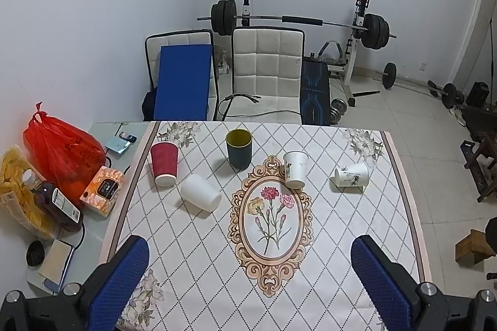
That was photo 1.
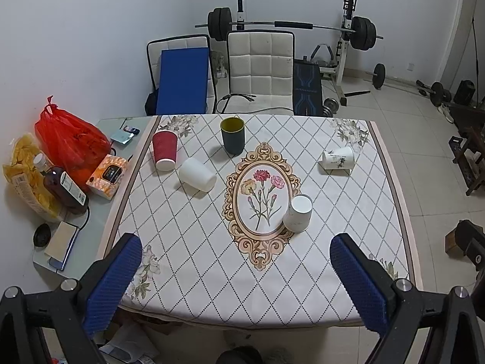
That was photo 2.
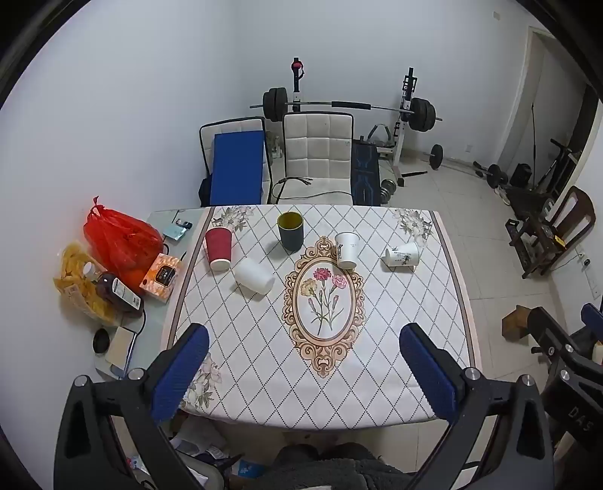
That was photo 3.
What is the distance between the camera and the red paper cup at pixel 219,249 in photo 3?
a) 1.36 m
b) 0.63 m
b) 0.63 m
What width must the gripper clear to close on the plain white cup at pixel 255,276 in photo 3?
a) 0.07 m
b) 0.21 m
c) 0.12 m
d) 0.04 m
a) 0.07 m
